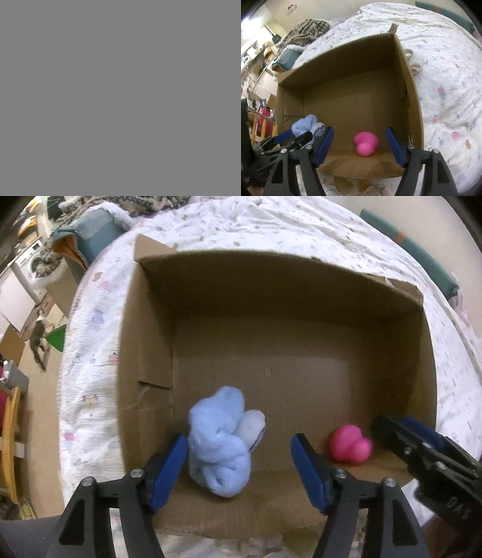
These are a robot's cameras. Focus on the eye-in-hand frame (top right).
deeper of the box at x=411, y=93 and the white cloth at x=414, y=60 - the white cloth
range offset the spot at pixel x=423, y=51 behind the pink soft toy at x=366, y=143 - 7.1cm
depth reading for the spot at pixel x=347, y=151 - 19.0cm
